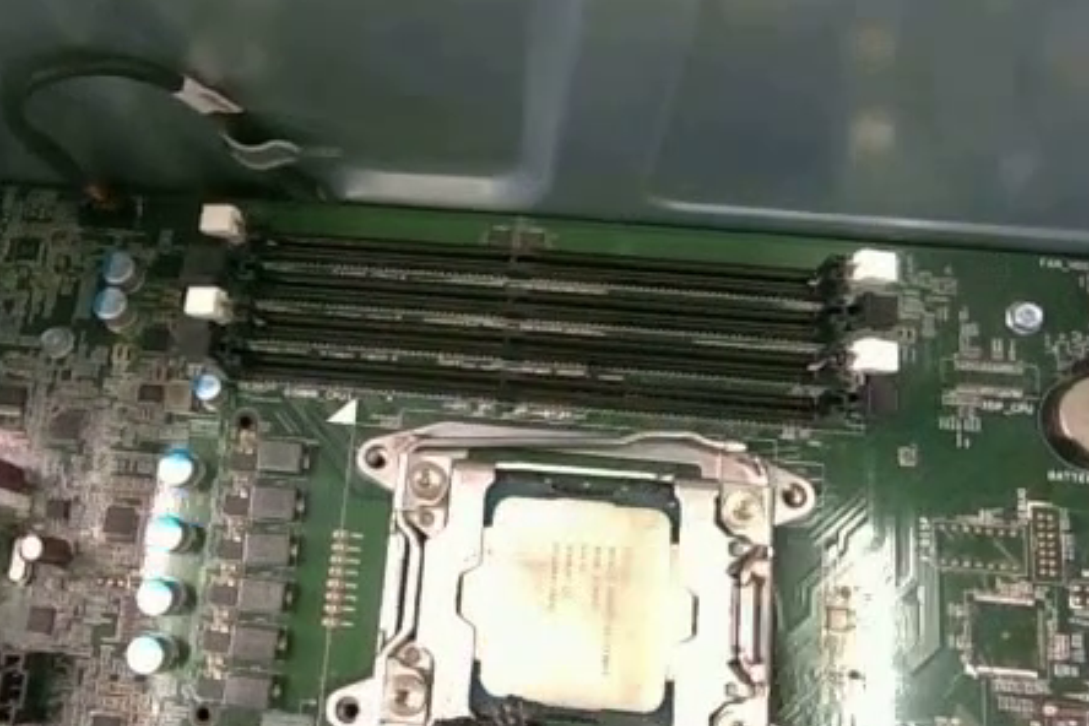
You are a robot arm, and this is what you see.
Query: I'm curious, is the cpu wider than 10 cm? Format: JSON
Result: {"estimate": false}
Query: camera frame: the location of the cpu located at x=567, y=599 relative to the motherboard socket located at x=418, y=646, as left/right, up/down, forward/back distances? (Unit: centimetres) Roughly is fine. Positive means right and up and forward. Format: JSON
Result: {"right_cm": 3, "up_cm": 1, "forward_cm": 0}
